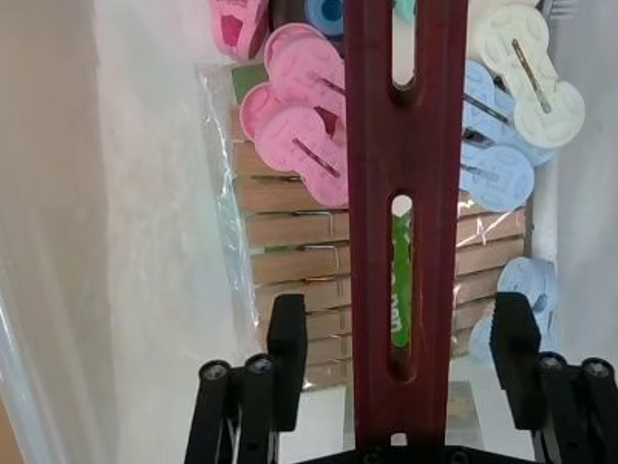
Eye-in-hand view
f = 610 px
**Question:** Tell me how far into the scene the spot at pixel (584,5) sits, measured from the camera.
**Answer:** The camera is 24.2 centimeters from the spot at pixel (584,5).

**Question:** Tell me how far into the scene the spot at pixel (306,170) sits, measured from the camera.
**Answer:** The camera is 24.0 centimeters from the spot at pixel (306,170).

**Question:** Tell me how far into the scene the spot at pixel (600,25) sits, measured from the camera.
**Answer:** The camera is 24.3 centimeters from the spot at pixel (600,25).

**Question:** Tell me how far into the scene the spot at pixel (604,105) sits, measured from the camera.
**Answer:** The camera is 25.5 centimeters from the spot at pixel (604,105).

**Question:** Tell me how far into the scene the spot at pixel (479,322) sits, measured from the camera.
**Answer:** The camera is 27.0 centimeters from the spot at pixel (479,322).

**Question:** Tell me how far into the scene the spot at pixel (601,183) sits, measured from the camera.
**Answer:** The camera is 27.0 centimeters from the spot at pixel (601,183).

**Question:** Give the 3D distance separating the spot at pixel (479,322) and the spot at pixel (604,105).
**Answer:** Roughly 11.0 centimeters.

